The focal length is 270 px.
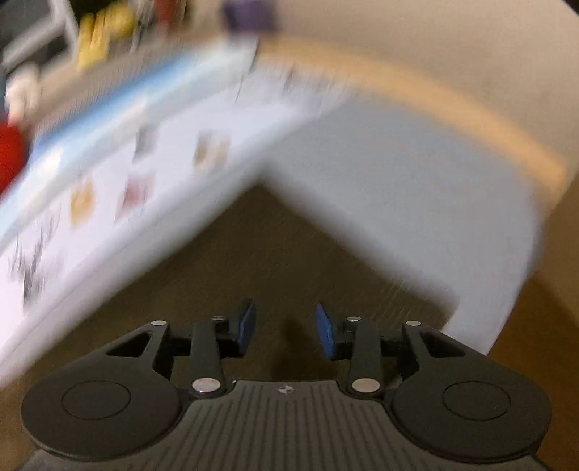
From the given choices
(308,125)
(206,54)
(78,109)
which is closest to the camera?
(308,125)

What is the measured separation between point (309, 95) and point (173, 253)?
378 mm

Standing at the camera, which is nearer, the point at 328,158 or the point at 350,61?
the point at 328,158

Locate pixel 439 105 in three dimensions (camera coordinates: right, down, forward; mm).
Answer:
(279, -251, 392)

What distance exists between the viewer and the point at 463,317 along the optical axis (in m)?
0.203

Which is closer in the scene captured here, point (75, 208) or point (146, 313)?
point (146, 313)

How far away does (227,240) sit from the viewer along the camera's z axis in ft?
0.930

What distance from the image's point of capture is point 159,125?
0.486 meters

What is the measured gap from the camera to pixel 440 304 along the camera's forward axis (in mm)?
215

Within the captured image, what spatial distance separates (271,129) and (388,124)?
18.7cm

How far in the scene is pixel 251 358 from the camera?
8.08 inches

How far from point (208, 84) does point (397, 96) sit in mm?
449

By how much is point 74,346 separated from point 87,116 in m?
0.831

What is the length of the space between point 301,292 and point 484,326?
0.180 m

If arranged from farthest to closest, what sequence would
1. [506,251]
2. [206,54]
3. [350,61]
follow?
1. [206,54]
2. [350,61]
3. [506,251]

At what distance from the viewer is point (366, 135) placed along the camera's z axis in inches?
14.44

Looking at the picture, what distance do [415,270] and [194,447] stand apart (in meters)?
0.246

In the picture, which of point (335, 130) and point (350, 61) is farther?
point (350, 61)

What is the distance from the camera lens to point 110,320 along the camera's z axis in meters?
0.243

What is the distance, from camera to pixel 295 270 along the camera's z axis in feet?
0.833

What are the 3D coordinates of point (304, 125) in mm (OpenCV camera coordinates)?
(27, -186, 400)

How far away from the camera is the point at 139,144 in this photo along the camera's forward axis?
0.455m

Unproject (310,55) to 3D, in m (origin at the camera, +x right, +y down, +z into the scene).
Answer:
(0.052, -0.425, 0.509)
